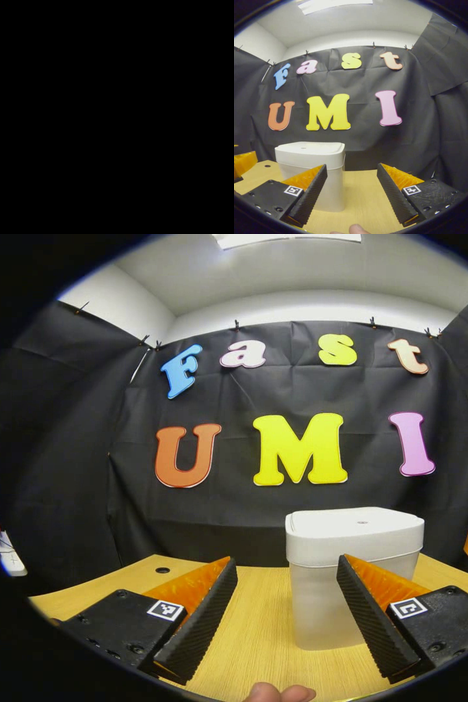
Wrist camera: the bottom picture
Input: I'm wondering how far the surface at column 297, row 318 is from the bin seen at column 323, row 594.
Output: 129.7 centimeters.
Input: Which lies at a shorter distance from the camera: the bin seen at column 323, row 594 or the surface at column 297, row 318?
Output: The bin seen at column 323, row 594.
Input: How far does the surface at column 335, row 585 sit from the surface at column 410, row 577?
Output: 11.0 centimeters.
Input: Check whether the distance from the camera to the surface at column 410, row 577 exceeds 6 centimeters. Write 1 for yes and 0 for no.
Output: 1
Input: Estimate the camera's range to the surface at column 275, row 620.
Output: 31.2 centimeters.
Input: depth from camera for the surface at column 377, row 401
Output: 62.5 centimeters.
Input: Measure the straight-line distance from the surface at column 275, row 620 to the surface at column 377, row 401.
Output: 87.6 centimeters.
